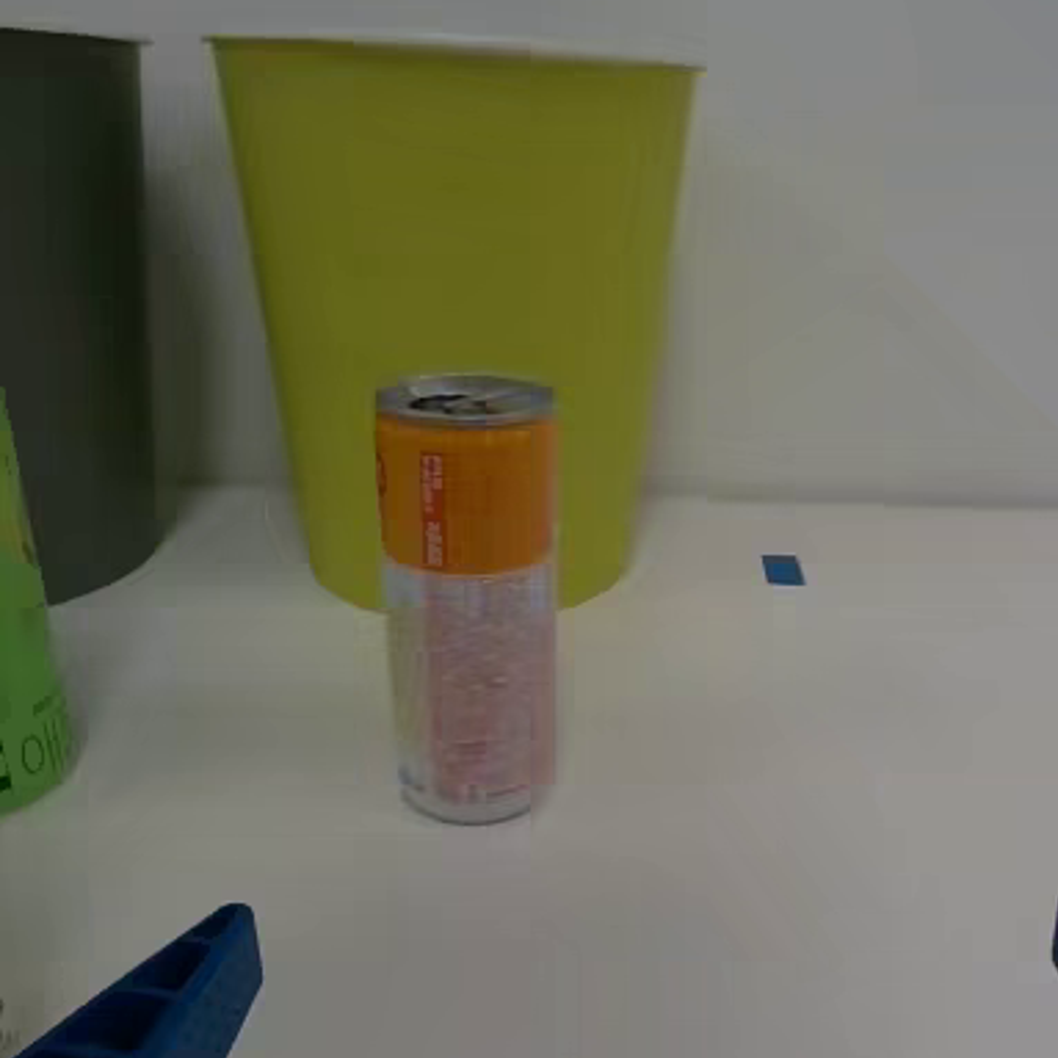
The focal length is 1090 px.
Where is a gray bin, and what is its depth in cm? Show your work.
Pixel: (70, 335)
Edge pixels: (60, 34), (90, 591)
Size in the image = √((90 - 60)² + (591 - 34)²) = 558 px
True size ≈ 22.7 cm
Distance from the camera = focal length × true size / size in the image = 1090 × 22.7 / 558 = 44.3 cm
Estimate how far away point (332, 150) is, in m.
0.386
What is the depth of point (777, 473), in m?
0.643
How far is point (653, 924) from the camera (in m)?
0.310
